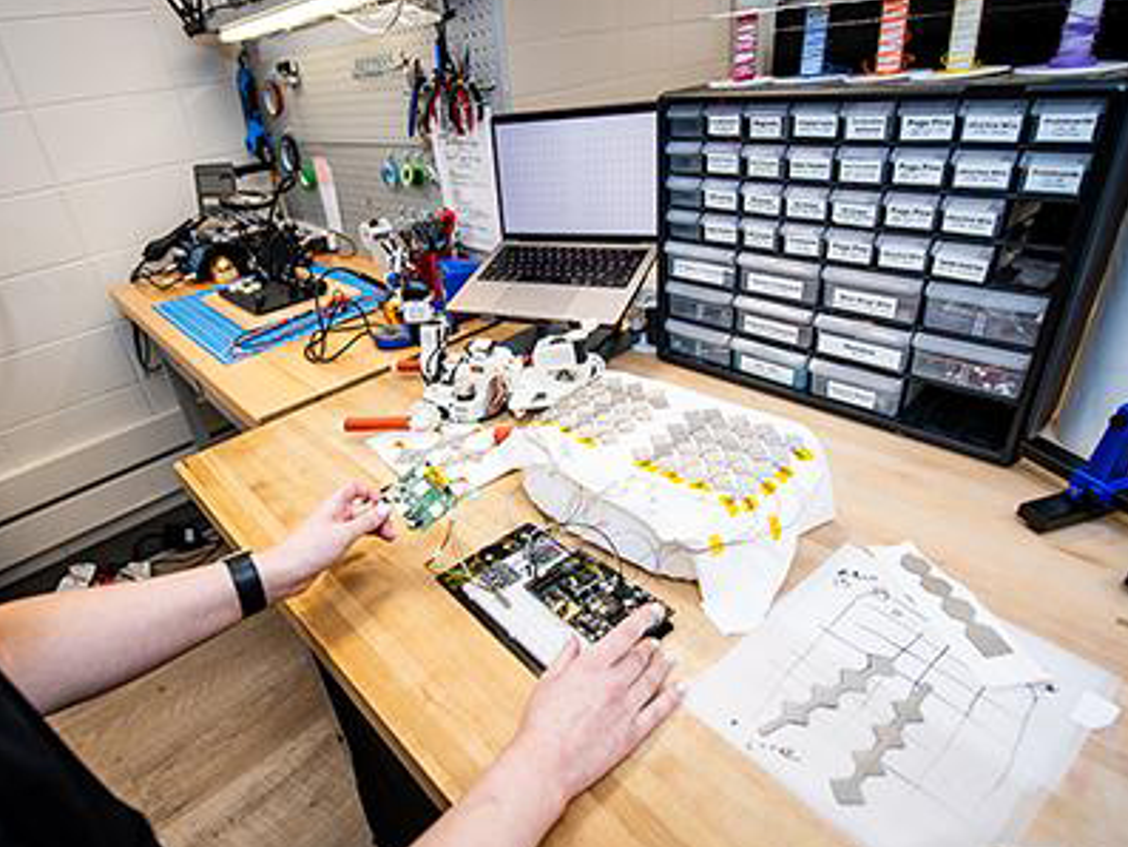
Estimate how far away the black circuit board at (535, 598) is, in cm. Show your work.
Opposite edges: (436, 577), (660, 604)
Real span ≈ 25.5 cm
Span in pixels = √((660 - 436)² + (604 - 577)²) = 226 px
Focal length ≈ 650 px
Distance = focal length × real span / span in pixels = 650 × 25.5 / 226 = 73.3 cm
